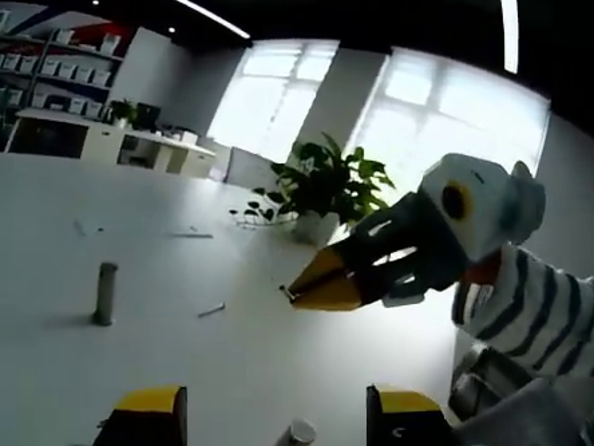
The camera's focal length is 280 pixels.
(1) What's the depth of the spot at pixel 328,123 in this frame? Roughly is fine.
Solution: 2.9 meters
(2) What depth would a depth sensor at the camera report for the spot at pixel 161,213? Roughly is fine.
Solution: 0.6 meters
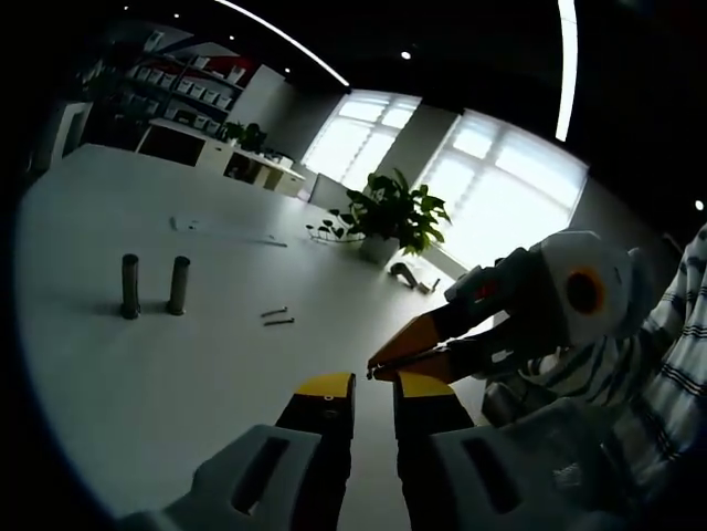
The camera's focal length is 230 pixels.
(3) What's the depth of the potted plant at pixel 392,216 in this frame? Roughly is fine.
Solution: 0.8 meters
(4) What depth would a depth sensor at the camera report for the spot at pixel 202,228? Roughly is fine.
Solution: 0.4 meters
